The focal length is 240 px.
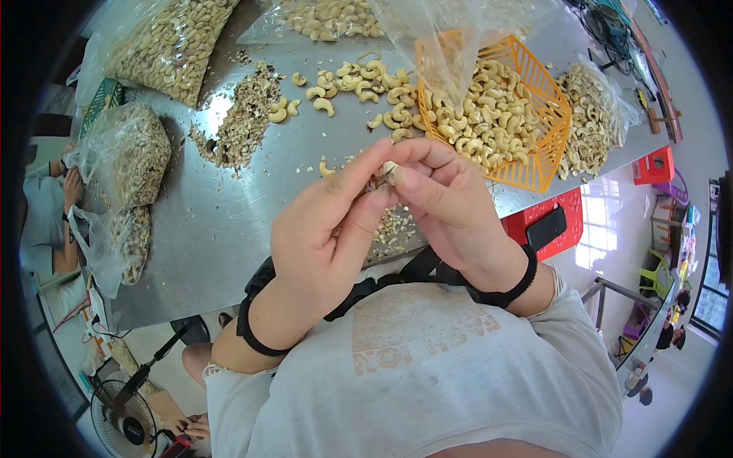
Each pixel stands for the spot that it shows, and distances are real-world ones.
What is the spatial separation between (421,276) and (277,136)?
0.874 feet

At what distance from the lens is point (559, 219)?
54.6 cm

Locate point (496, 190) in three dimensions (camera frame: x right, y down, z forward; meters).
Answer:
(0.172, -0.058, 0.305)

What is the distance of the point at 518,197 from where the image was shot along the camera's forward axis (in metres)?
0.310

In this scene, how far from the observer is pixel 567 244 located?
22.73 inches

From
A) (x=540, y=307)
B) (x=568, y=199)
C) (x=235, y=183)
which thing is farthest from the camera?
(x=568, y=199)

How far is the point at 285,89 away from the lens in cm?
27.1

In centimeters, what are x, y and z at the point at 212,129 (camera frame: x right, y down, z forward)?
(-25.4, -15.4, 27.0)

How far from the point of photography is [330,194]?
4.71 inches

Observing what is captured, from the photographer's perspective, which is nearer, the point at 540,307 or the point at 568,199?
the point at 540,307

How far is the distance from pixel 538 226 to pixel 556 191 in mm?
268

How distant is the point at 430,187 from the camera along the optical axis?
0.130 meters

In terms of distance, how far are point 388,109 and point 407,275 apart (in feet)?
0.726

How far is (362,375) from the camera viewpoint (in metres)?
0.140

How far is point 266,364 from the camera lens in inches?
7.76

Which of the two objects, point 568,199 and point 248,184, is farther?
point 568,199

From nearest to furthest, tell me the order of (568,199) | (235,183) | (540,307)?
(540,307) → (235,183) → (568,199)

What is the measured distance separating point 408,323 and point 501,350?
0.259 feet

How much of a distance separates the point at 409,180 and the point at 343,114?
21.2cm

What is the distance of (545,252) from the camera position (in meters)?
0.572

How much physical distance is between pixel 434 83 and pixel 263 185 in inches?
10.62

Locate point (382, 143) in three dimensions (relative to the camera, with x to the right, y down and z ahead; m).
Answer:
(0.003, -0.048, 0.123)
